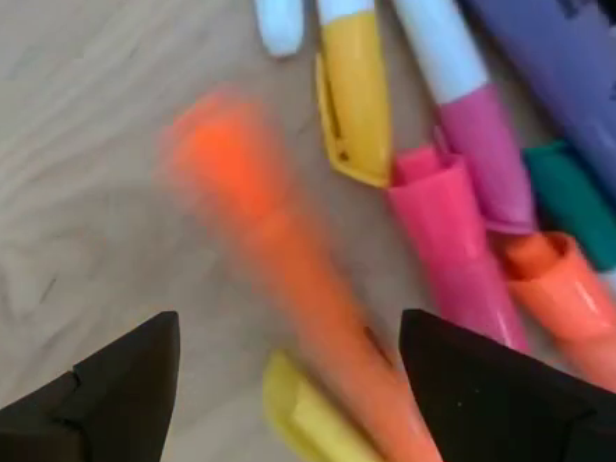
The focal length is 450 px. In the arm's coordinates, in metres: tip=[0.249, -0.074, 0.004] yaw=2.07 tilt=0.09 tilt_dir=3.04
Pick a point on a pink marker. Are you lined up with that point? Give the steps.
Pink marker: pixel (430, 194)
Going straight down, the gripper lands at: (280, 306)
Gap right in the image: about 0.032 m
Gap up in the image: about 0.032 m
Image right, in the arm's axes = (cos(yaw), sin(yaw)) = (cos(2.07), sin(2.07)) = (-0.479, 0.878)
Image up, in the arm's axes = (-sin(yaw), cos(yaw)) = (-0.878, -0.479)
Move = gap right * image right + gap up * image up = 0.032 * (-0.479, 0.878) + 0.032 * (-0.878, -0.479) = (-0.043, 0.013) m
New position = tip + move = (0.249, -0.074) + (-0.043, 0.013) = (0.206, -0.061) m
Length of the move = sqrt((-0.043)^2 + 0.013^2) = 0.045 m
Lined up (within 0.02 m)? 0.045 >= 0.02, so no
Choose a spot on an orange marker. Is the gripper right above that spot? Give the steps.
Orange marker: pixel (558, 286)
Going straight down, the gripper lands at: (280, 306)
Gap right in the image: about 0.065 m
Gap up in the image: about 0.010 m
Image right, in the arm's axes = (cos(yaw), sin(yaw)) = (cos(2.07), sin(2.07)) = (-0.479, 0.878)
Image up, in the arm's axes = (-sin(yaw), cos(yaw)) = (-0.878, -0.479)
Move = gap right * image right + gap up * image up = 0.065 * (-0.479, 0.878) + 0.010 * (-0.878, -0.479) = (-0.040, 0.052) m
New position = tip + move = (0.249, -0.074) + (-0.040, 0.052) = (0.209, -0.022) m
Length of the move = sqrt((-0.040)^2 + 0.052^2) = 0.066 m
Lined up (within 0.02 m)? 0.066 >= 0.02, so no
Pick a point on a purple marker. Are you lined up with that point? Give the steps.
Purple marker: pixel (549, 25)
Going straight down, the gripper lands at: (280, 306)
Gap right in the image: about 0.056 m
Gap up in the image: about 0.067 m
Image right, in the arm's axes = (cos(yaw), sin(yaw)) = (cos(2.07), sin(2.07)) = (-0.479, 0.878)
Image up, in the arm's axes = (-sin(yaw), cos(yaw)) = (-0.878, -0.479)
Move = gap right * image right + gap up * image up = 0.056 * (-0.479, 0.878) + 0.067 * (-0.878, -0.479) = (-0.086, 0.017) m
New position = tip + move = (0.249, -0.074) + (-0.086, 0.017) = (0.163, -0.057) m
Length of the move = sqrt((-0.086)^2 + 0.017^2) = 0.088 m
Lined up (within 0.02 m)? 0.088 >= 0.02, so no
